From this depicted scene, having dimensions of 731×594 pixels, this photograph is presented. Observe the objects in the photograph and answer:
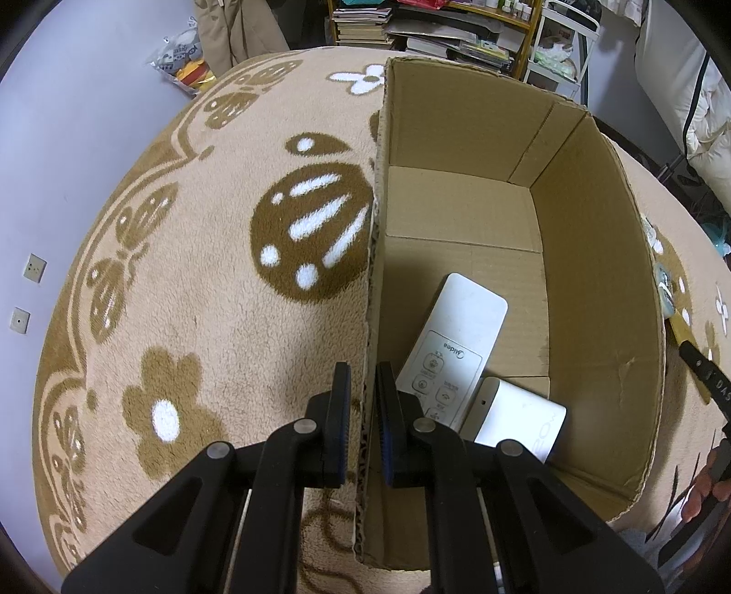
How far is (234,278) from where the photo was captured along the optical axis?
0.203 m

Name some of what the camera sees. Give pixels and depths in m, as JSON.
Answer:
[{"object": "open cardboard box", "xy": [595, 275], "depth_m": 0.134}, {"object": "white remote", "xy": [458, 339], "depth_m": 0.172}]

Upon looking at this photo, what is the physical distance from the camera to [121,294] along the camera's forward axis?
0.208 metres

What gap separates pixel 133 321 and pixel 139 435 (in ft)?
0.345

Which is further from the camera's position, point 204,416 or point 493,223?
point 493,223

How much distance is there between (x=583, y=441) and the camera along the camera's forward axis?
0.121 meters

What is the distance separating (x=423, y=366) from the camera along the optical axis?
0.168 meters

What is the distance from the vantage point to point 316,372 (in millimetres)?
181

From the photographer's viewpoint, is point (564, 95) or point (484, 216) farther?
point (484, 216)

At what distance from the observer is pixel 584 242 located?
0.144 m

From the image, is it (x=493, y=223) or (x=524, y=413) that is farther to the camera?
(x=493, y=223)

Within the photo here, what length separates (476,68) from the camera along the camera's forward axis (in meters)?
0.117

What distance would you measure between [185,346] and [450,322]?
20.0 cm

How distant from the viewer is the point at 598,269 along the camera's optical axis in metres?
0.131

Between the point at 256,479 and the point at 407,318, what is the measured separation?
0.146 metres

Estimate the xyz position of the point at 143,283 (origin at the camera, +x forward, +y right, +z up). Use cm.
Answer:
(20.9, -21.2, 1.4)

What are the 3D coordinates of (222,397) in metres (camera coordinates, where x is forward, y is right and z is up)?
(0.177, -0.103, -0.073)

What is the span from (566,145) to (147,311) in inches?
14.66
